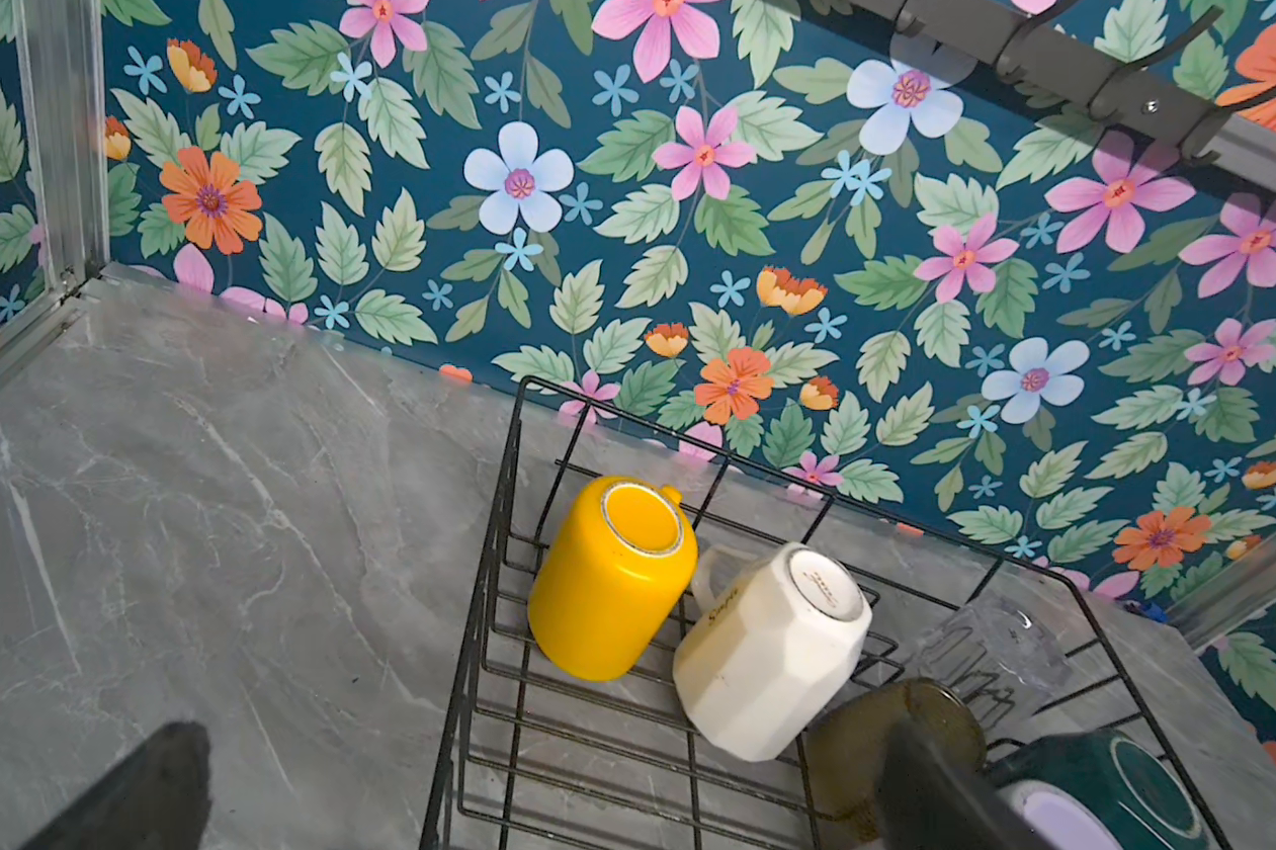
Would you mind estimating how wide the yellow mug is? Answer: 7.6 cm
Need to know how long the yellow mug is before moving on. Answer: 12.0 cm
Estimate depth: the yellow mug. Answer: 37.2 cm
